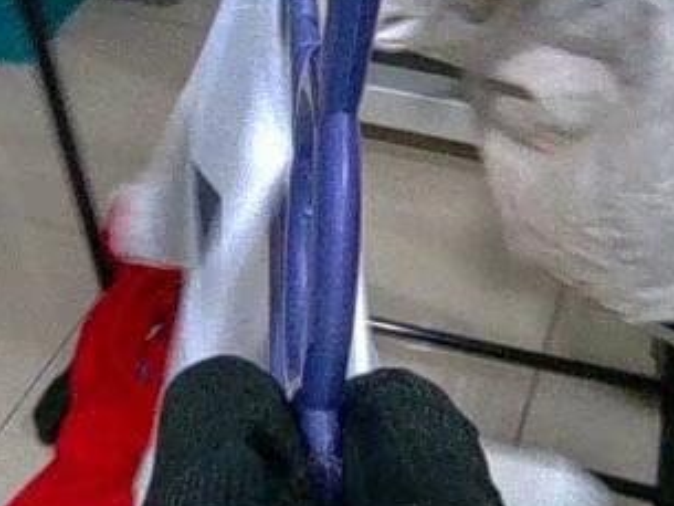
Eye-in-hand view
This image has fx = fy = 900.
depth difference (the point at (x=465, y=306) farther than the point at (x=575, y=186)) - 40.4 centimeters.
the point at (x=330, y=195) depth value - 9.7 centimeters.
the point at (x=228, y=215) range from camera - 14.6 centimeters.
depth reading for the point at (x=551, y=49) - 60.2 centimeters.
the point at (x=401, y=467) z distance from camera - 7.6 centimeters.
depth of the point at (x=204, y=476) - 7.0 centimeters.
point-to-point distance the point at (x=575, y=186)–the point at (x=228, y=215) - 51.2 centimeters.
